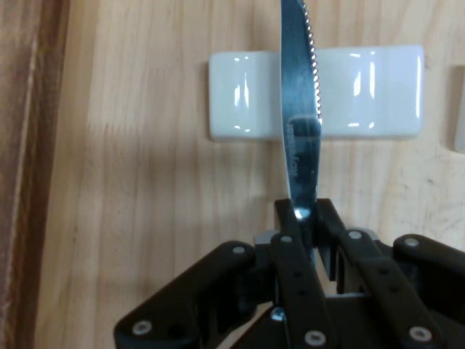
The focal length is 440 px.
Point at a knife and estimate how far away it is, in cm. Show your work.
Pixel: (299, 78)
Endpoints: (282, 116), (319, 114)
Size in the image = sqrt((319 - 282)**2 + (116 - 114)**2) = 37 px
True size ~ 1.5 cm
Distance = focal length * true size / size in the image = 440 * 1.5 / 37 = 17.8 cm
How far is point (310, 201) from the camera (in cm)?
18.8
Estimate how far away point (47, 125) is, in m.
0.143
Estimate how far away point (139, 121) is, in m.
0.240
